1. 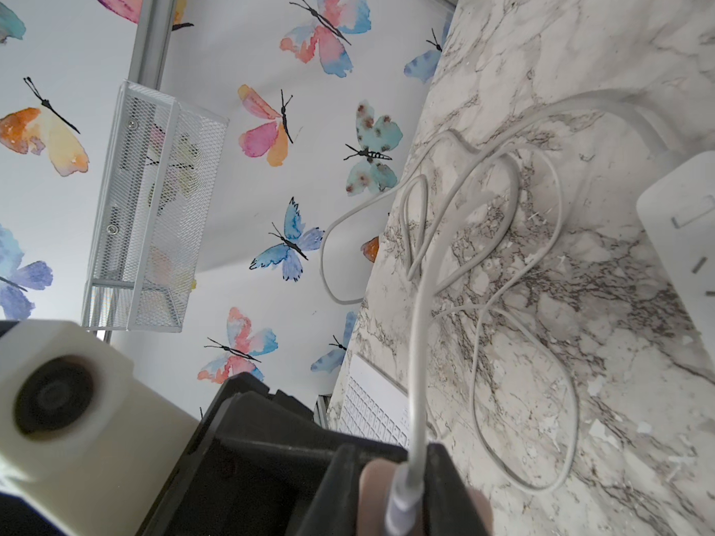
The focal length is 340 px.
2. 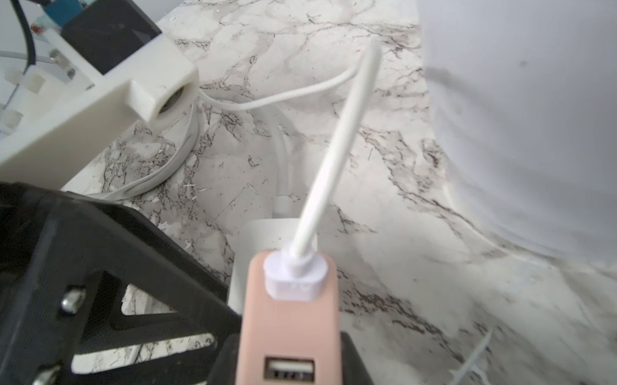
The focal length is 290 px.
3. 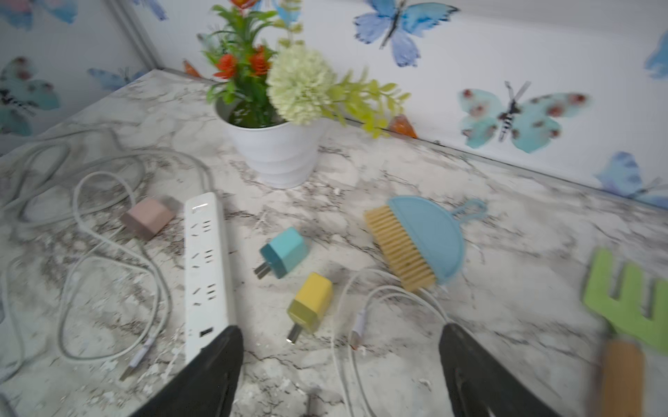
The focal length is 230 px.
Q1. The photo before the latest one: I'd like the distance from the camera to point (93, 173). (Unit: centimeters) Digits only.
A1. 26.5

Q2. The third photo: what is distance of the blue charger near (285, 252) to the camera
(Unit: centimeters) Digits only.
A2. 25.3

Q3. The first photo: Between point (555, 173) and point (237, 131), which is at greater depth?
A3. point (237, 131)

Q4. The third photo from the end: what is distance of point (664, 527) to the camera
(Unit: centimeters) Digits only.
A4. 15.1

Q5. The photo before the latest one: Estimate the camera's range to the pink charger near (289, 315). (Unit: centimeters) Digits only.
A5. 7.4

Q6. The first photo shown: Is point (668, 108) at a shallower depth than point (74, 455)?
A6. no

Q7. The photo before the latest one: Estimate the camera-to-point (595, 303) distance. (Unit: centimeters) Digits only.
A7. 12.3

